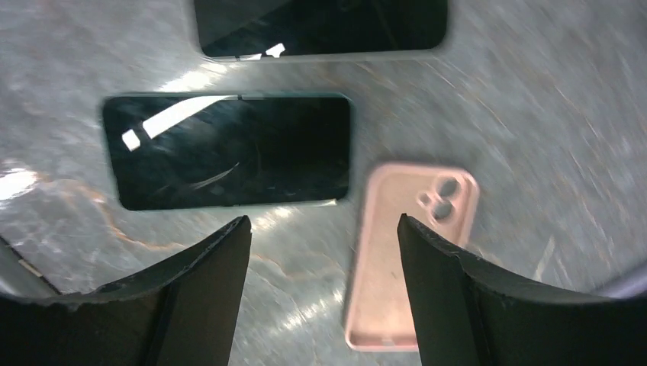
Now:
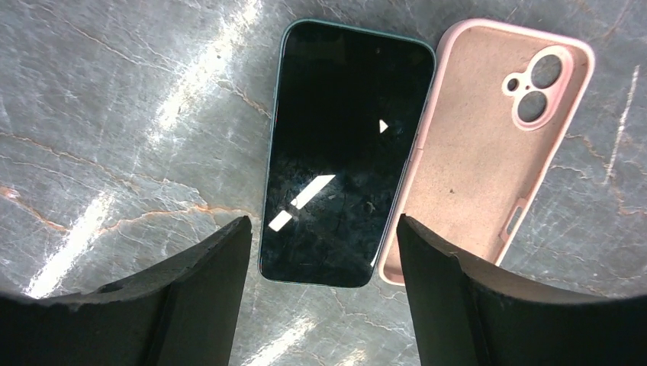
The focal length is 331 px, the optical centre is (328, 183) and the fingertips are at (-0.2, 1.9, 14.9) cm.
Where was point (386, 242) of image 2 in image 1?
[348, 312]
